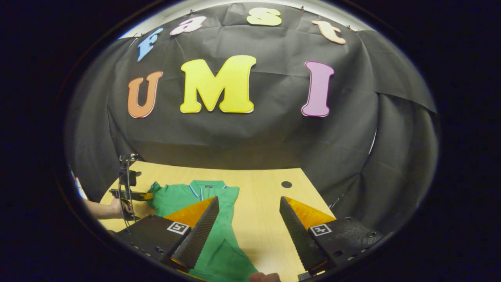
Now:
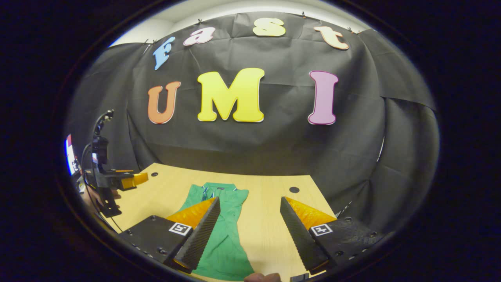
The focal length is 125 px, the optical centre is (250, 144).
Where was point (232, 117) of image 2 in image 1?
[219, 107]
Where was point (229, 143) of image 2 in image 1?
[216, 136]
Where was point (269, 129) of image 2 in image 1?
[259, 121]
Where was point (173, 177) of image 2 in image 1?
[158, 176]
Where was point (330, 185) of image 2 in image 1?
[321, 178]
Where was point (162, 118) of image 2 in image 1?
[142, 111]
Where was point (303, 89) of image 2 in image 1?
[297, 79]
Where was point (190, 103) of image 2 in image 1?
[172, 94]
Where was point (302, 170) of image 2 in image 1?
[293, 164]
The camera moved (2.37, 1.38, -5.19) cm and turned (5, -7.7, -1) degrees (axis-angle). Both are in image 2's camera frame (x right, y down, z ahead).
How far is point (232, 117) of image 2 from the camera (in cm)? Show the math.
Match in image 1: (219, 107)
Lens distortion: too large to triangulate
Depth by eye ≈ 60.0 cm
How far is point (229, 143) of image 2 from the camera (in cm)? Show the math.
Match in image 1: (216, 136)
Lens distortion: small
Corrected for the turn = (216, 136) rotated by (-5, 7.7, 1) degrees = (234, 147)
Disparity in x = 234 - 229 = 5 px, too small to triangulate
Depth by eye ≈ 63.8 cm
